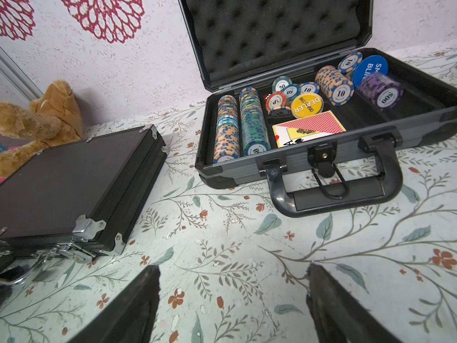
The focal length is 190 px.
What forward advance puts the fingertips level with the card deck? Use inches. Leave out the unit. 8.4
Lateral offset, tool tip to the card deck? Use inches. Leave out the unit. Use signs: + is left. -4.2
